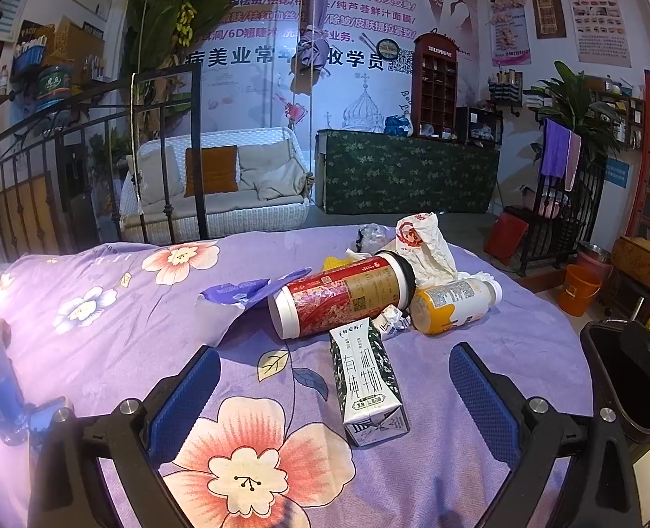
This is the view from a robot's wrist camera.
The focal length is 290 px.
In this photo, of the crumpled white paper bag at (421, 244) and the purple flowered table at (103, 326), the one closer to the camera is the purple flowered table.
In this image, the depth of the small paper wad at (393, 319) is roughly 32.6cm.
The real-world distance between the purple flowered table at (103, 326) and the red-and-gold canister at (342, 295) is approximately 35.0cm.
The depth of the white sofa at (224, 195) is 162.7cm.
Given the orange-and-white bottle at (453, 300) and the green-and-white milk carton at (368, 384), the farther one from the lens is the orange-and-white bottle.
The camera depth at the red-and-gold canister at (342, 295) is 32.2cm.
From the lens, pixel (567, 163) is about 117.3cm away.
Between pixel (261, 179) and pixel (147, 408), the greater distance from the camera belongs to pixel (261, 179).
